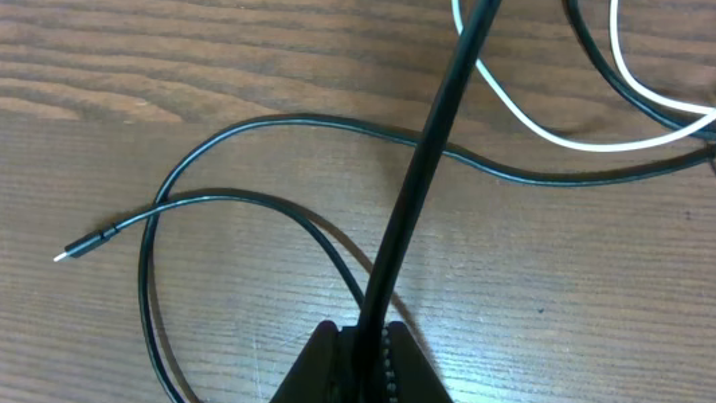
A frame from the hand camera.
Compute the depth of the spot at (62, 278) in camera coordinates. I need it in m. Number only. 0.242
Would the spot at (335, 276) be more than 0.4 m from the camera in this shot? No
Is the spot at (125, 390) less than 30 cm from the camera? Yes
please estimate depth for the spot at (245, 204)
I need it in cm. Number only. 22.9
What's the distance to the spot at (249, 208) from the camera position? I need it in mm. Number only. 229
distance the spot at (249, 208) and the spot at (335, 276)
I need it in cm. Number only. 5.7
